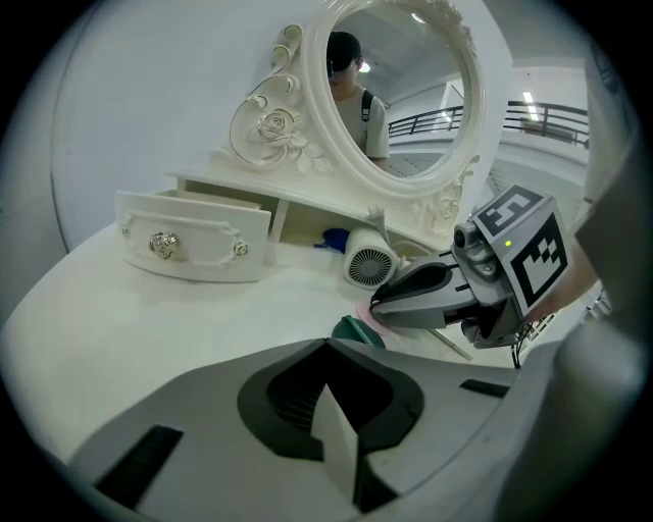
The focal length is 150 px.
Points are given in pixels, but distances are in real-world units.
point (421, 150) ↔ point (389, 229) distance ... 166.9 inches
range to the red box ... no red box in this image
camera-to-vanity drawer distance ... 4.2 inches
